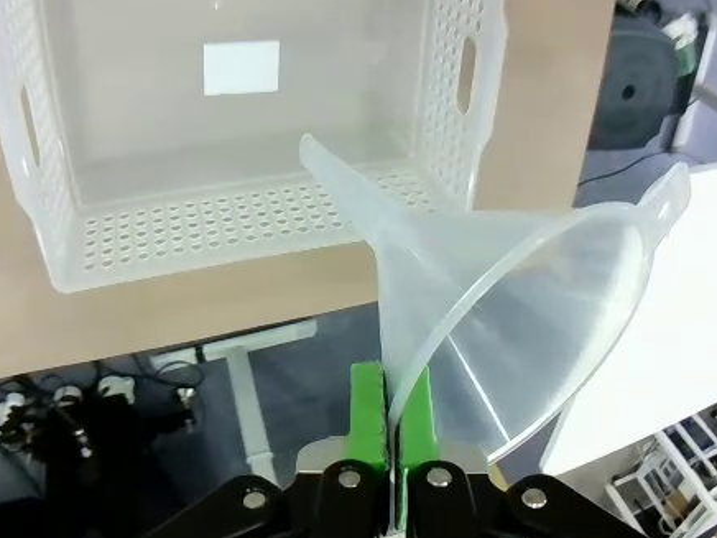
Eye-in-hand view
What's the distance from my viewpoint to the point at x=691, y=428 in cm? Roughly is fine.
314 centimeters
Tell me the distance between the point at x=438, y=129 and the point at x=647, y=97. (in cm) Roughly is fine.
90 centimeters
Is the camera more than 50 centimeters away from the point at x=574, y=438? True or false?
True
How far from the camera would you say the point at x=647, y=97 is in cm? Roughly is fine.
110 centimeters
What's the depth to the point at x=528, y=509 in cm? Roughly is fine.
10 centimeters
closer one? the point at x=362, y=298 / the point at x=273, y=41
The point at x=273, y=41
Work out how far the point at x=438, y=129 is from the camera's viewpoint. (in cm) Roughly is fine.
42 centimeters
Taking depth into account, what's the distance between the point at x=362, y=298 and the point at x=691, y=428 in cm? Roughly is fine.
342 centimeters
